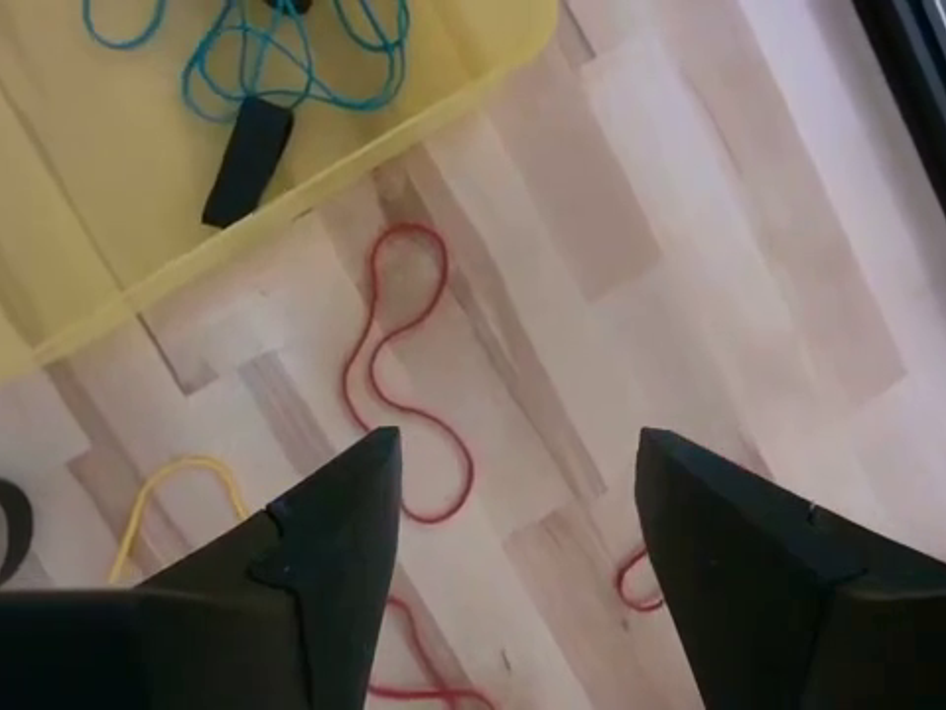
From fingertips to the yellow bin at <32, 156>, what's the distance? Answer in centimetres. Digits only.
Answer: 26
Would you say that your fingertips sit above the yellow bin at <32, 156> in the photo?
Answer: no
